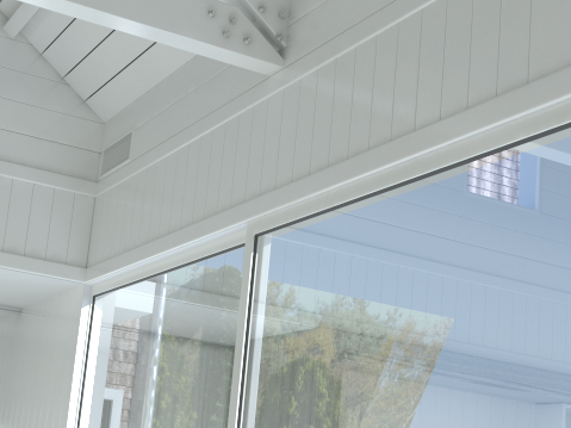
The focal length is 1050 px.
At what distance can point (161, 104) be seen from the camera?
5923 millimetres

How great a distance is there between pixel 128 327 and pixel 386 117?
8.27 feet

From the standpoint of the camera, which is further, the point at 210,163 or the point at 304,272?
the point at 210,163

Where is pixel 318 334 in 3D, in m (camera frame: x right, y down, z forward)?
(0.13, 0.47, 4.07)

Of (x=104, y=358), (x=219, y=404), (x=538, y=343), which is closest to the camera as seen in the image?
(x=538, y=343)

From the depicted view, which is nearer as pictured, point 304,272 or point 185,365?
point 304,272

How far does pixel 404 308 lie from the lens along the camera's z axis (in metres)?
3.64

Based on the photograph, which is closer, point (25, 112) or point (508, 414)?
point (508, 414)

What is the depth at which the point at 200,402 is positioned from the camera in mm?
4904

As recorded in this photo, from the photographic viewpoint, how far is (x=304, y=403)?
159 inches

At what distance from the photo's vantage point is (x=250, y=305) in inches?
181

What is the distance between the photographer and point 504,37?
3455mm

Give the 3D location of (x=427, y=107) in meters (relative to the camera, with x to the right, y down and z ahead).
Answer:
(0.48, -0.36, 3.73)

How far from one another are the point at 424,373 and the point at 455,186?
0.62m

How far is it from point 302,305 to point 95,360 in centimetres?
239

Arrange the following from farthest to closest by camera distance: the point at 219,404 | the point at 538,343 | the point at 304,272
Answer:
the point at 219,404
the point at 304,272
the point at 538,343

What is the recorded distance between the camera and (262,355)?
173 inches

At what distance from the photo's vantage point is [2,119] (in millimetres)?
6387

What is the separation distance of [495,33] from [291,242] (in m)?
1.30

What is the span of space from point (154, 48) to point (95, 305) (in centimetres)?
166

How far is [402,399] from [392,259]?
51cm

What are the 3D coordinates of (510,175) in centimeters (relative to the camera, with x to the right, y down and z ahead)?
(69, -11, 333)

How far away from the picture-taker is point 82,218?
654cm
